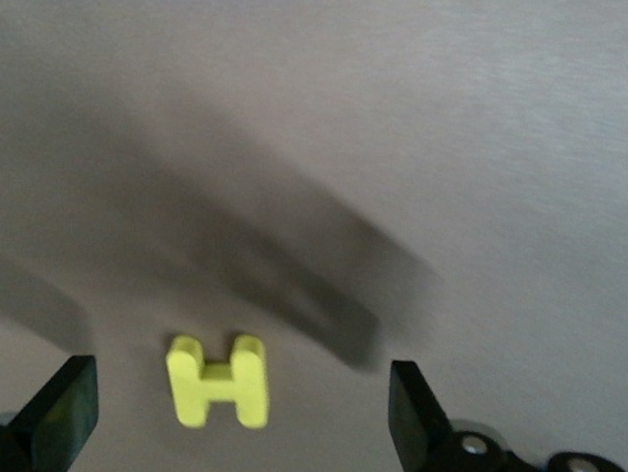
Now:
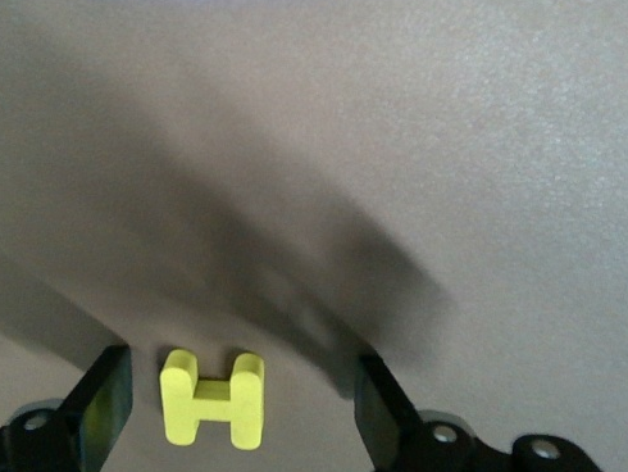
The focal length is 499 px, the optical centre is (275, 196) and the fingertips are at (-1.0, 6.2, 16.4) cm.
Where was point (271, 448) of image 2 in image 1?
[278, 426]
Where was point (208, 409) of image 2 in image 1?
[214, 390]
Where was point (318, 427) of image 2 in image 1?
[322, 404]
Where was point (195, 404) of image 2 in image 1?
[202, 386]
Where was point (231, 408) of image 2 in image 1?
[235, 388]
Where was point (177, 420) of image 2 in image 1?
[186, 401]
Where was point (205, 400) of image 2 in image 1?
[211, 382]
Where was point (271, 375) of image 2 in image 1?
[271, 355]
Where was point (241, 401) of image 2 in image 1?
[244, 382]
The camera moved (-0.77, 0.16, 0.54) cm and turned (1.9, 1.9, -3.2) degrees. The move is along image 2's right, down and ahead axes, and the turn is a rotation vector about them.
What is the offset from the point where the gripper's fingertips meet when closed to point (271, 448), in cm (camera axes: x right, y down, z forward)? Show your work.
In image 1: (278, 426)
Lens distortion: small
Without the rotation = (278, 426) rotated by (-1.9, -1.9, 3.2) degrees = (248, 446)
Parallax in x = 248 - 271 = -23 px
Pixels from centre = 248 - 275 = -27 px
Depth = (focal length · move right - pixels from centre · move ahead) / parallax = (499 · (-0.77) - (-27) · 0.54) / (-23) = (-384.23 - (-14.58)) / (-23) = -369.65 / (-23) = 16.1 cm
Right of the camera = (x - centre x) · depth / focal length = (271 - 275) · 16.1 / 499 = -0.1 cm
Down from the camera = (y - centre y) · depth / focal length = (448 - 196) · 16.1 / 499 = 8.1 cm
Offset = (right, down, depth) - fingertips = (-0.1, 8.1, 16.1) - (-1.0, 6.2, 16.4) = (0.9, 1.9, -0.3) cm
Between the fingers? no
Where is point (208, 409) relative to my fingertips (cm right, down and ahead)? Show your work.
In image 1: (214, 390)
Lens distortion: small
Without the rotation = (214, 390) rotated by (-1.9, -1.9, 3.2) degrees = (185, 406)
Parallax in x = 185 - 208 = -23 px
Pixels from centre = 185 - 275 = -90 px
Depth = (focal length · move right - pixels from centre · move ahead) / parallax = (499 · (-0.77) - (-90) · 0.54) / (-23) = (-384.23 - (-48.6)) / (-23) = -335.63 / (-23) = 14.6 cm
Right of the camera = (x - centre x) · depth / focal length = (208 - 275) · 14.6 / 499 = -2.0 cm
Down from the camera = (y - centre y) · depth / focal length = (409 - 196) · 14.6 / 499 = 6.2 cm
Offset = (right, down, depth) - fingertips = (-2.0, 6.2, 14.6) - (-1.0, 6.2, 16.4) = (-1.0, 0.0, -1.8) cm
Between the fingers? yes
